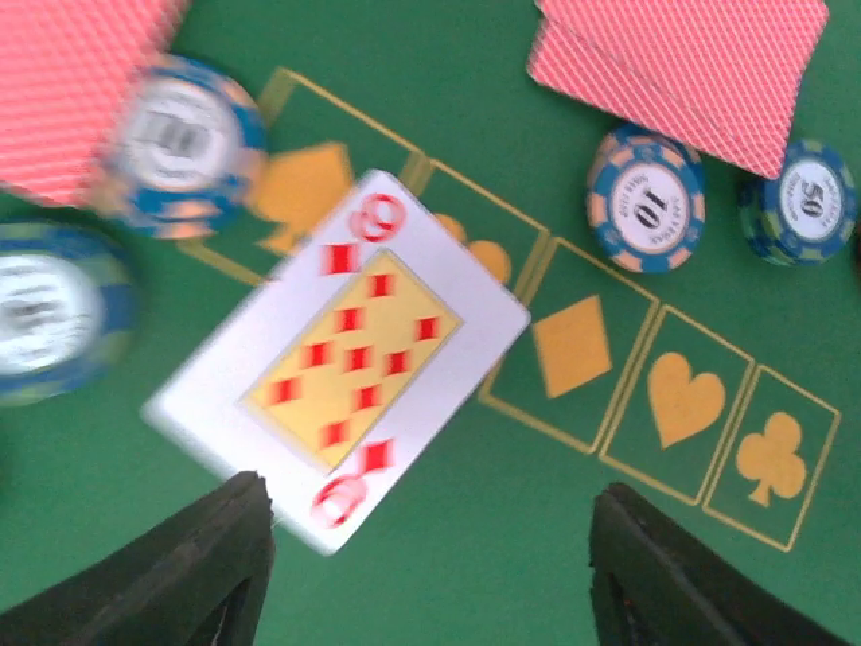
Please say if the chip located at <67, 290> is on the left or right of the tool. left
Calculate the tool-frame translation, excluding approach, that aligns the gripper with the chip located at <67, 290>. left: 8.4 cm, up: 2.7 cm
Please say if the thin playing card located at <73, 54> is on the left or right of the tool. left
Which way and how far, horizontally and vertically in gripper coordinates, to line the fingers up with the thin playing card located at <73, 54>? left: 8.4 cm, up: 7.5 cm
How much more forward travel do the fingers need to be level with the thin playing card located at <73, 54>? 6.1 cm
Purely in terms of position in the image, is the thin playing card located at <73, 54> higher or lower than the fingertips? higher
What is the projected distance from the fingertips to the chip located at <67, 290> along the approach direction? 3.7 cm
